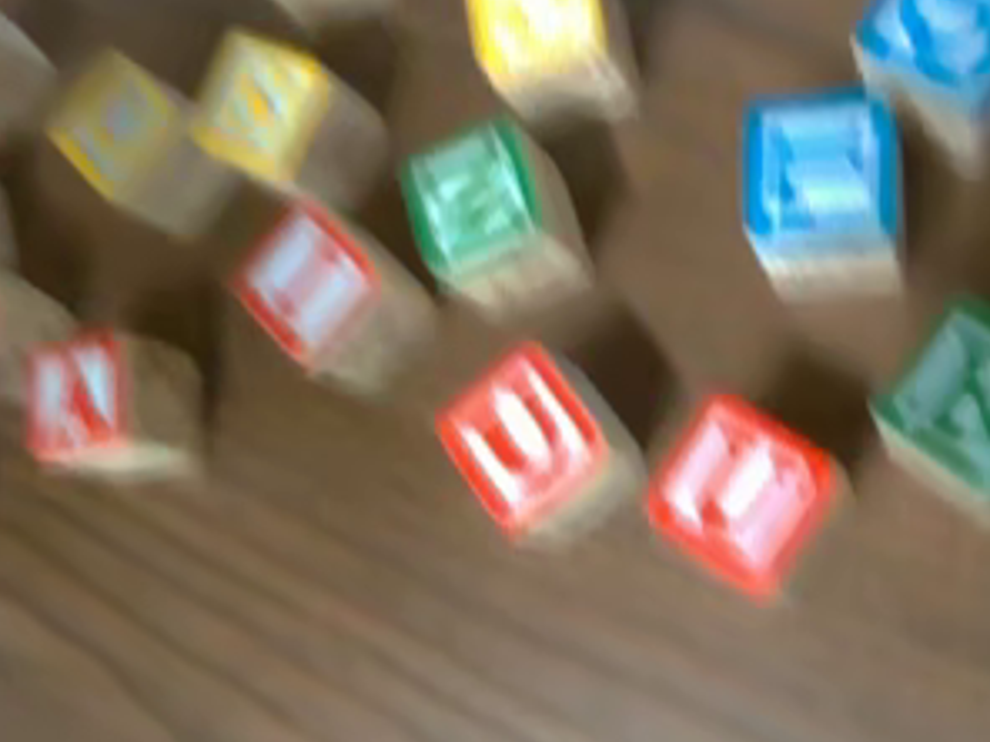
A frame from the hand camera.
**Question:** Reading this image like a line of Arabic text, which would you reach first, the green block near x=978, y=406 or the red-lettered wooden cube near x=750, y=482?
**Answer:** The green block

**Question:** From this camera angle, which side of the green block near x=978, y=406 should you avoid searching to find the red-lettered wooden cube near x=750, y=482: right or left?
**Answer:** Right

